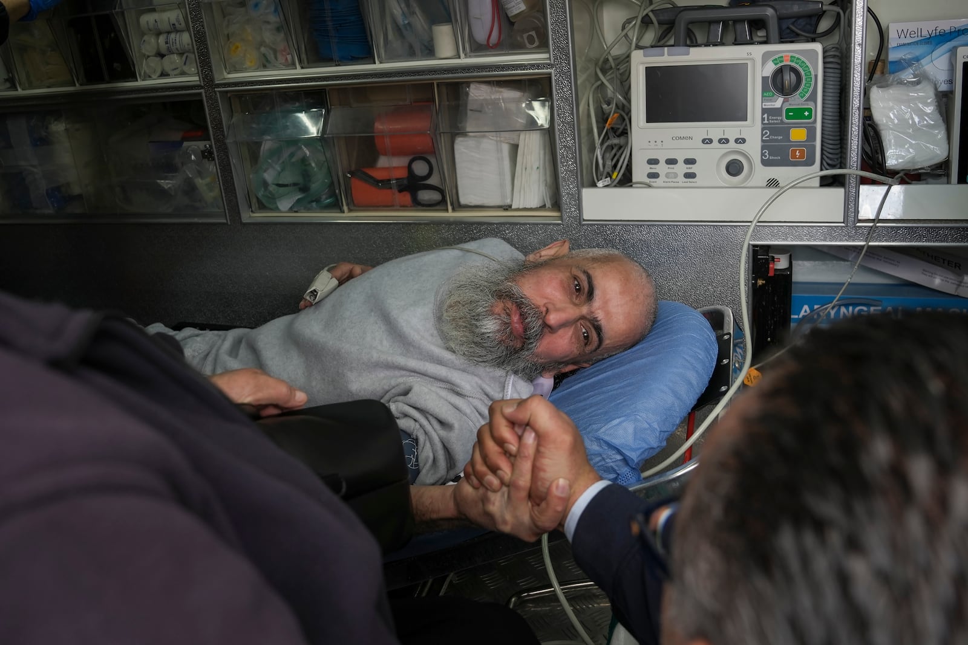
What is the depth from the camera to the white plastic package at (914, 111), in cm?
174.8
